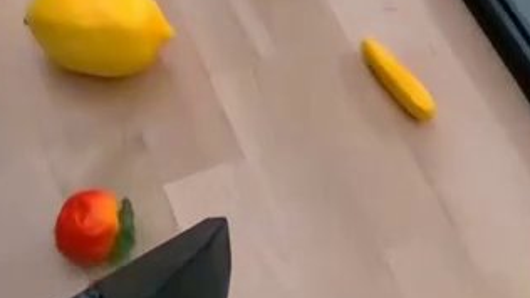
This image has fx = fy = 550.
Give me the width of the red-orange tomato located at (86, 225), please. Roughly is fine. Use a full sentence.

From the image, the width of the red-orange tomato located at (86, 225) is estimated at 0.03 metres.

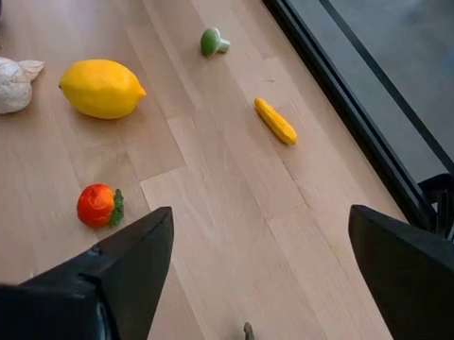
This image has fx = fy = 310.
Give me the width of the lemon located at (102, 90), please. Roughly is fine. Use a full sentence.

From the image, the width of the lemon located at (102, 90) is estimated at 0.06 metres.

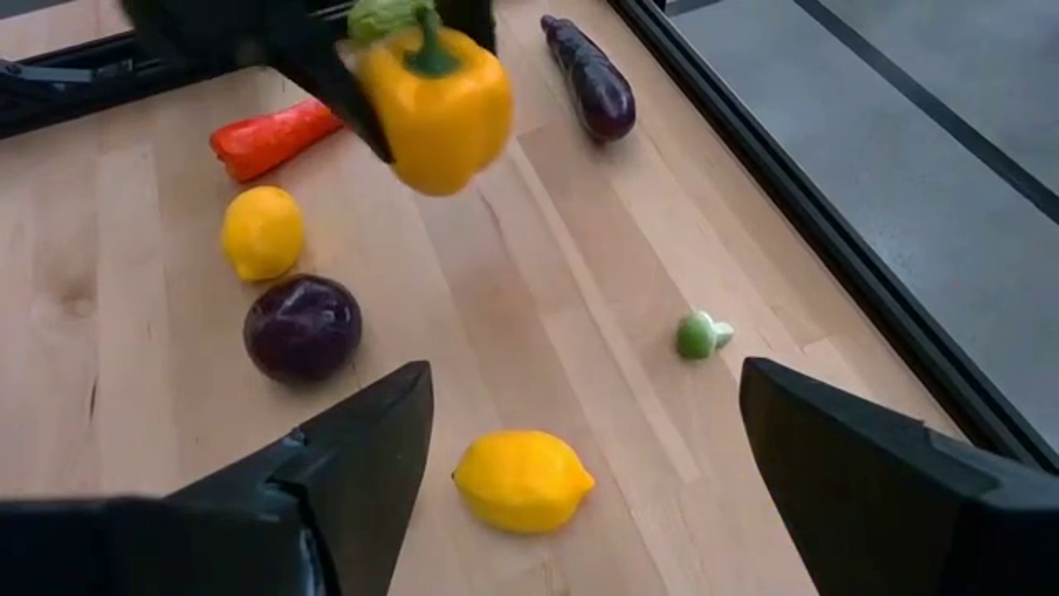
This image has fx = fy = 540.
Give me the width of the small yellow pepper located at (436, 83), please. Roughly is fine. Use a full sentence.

From the image, the width of the small yellow pepper located at (436, 83) is estimated at 0.07 metres.

